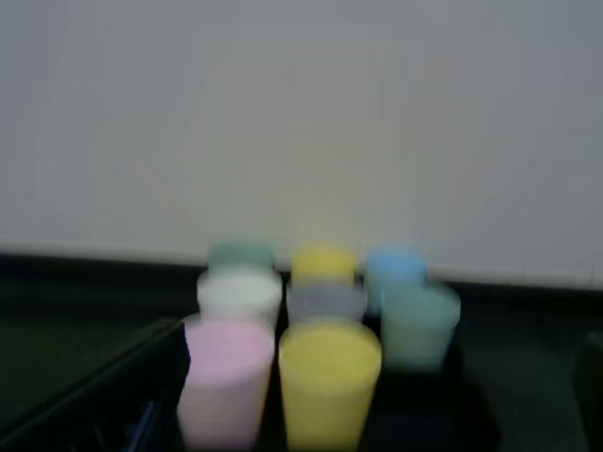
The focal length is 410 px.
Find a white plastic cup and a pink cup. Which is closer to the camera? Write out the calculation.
White plastic cup: pixel (238, 289), depth: about 37.9 cm
Pink cup: pixel (221, 406), depth: about 26.4 cm
Depths: 26.4 < 37.9
Answer: pink cup
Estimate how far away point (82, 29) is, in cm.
41.0
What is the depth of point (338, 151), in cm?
47.0
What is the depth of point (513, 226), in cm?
51.9
